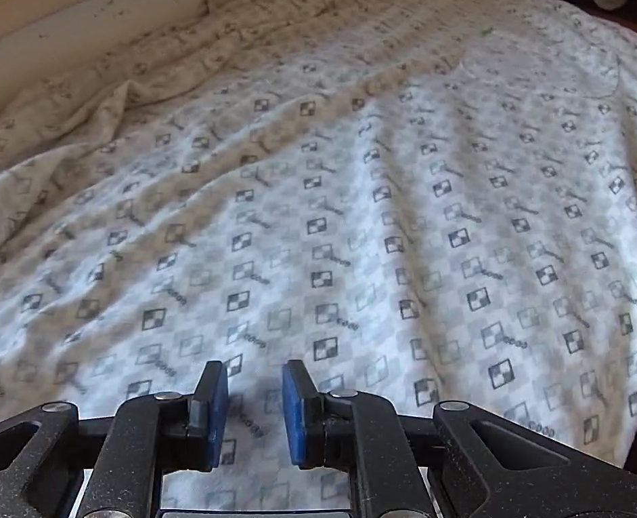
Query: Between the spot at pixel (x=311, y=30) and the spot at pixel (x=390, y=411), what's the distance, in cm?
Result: About 39.8 cm apart.
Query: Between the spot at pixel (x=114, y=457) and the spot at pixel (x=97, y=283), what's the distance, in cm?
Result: About 14.1 cm apart.
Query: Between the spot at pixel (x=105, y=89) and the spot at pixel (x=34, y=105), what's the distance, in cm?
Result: About 6.2 cm apart.
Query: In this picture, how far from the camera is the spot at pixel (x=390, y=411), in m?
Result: About 0.094 m from the camera.
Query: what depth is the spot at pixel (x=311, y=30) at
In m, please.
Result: I'd estimate 0.416 m.
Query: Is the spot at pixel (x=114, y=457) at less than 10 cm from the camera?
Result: Yes.
